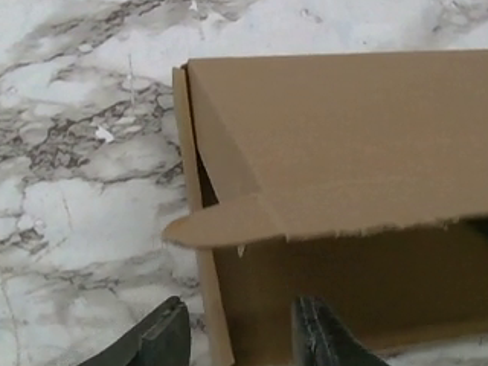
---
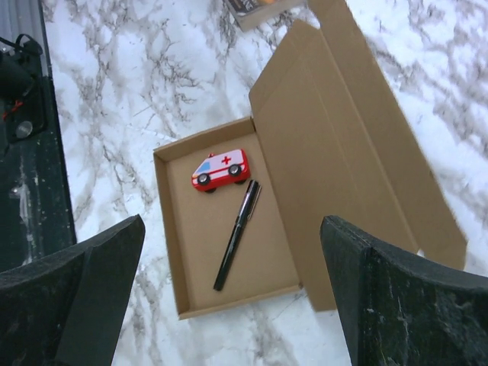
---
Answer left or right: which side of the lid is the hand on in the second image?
Left.
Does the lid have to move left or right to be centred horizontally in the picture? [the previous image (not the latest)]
Left.
